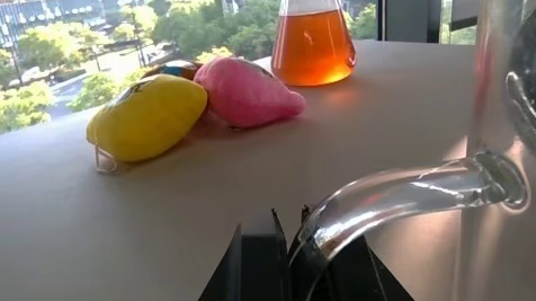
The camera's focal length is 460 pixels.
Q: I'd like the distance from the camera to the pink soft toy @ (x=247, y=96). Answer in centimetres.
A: Roughly 36.6 centimetres.
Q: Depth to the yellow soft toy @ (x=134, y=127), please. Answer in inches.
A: I'd estimate 13.1 inches.
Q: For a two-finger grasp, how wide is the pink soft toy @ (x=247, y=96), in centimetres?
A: 5.3 centimetres
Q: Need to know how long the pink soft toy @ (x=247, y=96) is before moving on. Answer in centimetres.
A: My estimate is 7.8 centimetres.
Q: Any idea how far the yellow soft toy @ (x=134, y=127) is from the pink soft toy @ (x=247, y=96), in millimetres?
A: They're about 94 millimetres apart.
